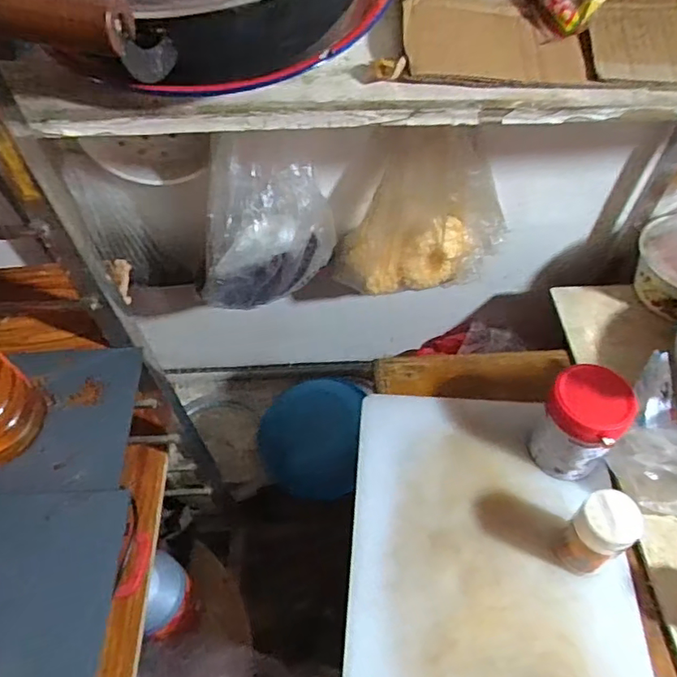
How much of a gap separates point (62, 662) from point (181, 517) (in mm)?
600

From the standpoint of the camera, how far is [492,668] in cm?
64.0

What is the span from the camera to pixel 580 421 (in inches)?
27.42

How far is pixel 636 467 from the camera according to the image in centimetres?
71.2

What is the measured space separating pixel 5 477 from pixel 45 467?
44 mm

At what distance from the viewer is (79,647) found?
0.51 meters

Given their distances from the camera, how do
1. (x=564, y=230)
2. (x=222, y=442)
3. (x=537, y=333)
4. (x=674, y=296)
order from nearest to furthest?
(x=674, y=296)
(x=564, y=230)
(x=537, y=333)
(x=222, y=442)

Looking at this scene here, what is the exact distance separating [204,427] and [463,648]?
85.8 cm

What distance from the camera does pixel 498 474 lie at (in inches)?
31.76

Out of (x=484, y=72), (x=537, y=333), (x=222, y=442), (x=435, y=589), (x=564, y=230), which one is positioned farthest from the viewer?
(x=222, y=442)

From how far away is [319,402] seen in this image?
1.34 meters

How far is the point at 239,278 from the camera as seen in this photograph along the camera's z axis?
0.82m

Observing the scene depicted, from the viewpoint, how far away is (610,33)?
20.55 inches

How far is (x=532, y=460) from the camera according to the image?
0.81 meters

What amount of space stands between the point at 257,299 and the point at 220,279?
3.70 inches

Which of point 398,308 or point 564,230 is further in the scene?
point 398,308

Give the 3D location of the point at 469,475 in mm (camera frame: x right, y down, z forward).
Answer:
(188, 197, 806)

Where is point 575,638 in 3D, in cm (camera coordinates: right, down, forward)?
(28.0, 35.3, 66.0)

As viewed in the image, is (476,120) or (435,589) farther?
(435,589)

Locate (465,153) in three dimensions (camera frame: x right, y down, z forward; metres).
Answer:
(0.186, -0.271, 0.820)

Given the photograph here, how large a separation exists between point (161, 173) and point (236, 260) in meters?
0.19

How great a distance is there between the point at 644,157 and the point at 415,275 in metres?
0.40

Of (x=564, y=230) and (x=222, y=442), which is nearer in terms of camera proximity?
(x=564, y=230)
